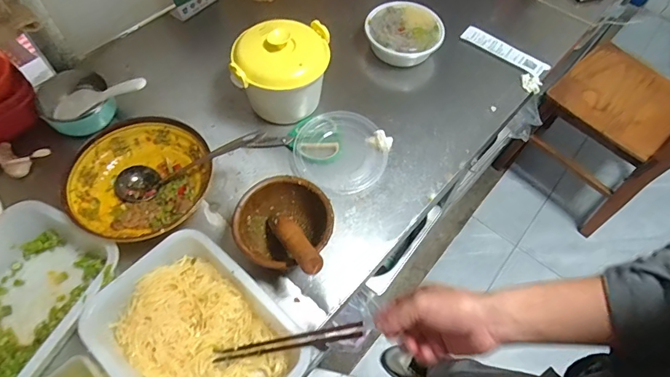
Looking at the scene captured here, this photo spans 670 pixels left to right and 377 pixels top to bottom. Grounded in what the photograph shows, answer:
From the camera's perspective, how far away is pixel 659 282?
368mm

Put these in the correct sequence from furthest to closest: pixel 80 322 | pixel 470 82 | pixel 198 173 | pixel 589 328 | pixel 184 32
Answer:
pixel 184 32
pixel 470 82
pixel 198 173
pixel 80 322
pixel 589 328

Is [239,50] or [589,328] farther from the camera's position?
[239,50]

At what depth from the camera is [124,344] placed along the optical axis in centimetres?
58.2

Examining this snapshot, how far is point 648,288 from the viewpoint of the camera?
36.7 centimetres

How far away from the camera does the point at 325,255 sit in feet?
2.305

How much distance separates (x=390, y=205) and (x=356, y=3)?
2.309ft

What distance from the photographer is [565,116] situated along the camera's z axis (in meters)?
1.387

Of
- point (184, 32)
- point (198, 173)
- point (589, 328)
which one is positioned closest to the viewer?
point (589, 328)

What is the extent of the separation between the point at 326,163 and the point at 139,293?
1.238ft

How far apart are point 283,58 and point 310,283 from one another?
391 millimetres

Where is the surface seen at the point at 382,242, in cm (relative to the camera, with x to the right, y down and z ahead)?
(7.9, 9.2, 71.5)

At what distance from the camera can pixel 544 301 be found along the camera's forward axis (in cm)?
40.0

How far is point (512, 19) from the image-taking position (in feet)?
4.135

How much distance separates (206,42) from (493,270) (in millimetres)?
1223

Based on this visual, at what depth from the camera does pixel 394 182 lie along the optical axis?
0.781 metres

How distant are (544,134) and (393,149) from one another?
4.355 feet

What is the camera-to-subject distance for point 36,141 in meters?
0.770

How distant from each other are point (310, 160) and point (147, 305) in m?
0.362

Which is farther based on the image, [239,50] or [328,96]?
[328,96]

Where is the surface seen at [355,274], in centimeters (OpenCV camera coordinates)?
(3.3, 13.9, 68.0)

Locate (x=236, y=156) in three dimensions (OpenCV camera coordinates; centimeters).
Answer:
(-18.7, -6.1, 80.5)

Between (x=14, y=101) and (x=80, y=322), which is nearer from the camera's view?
(x=80, y=322)
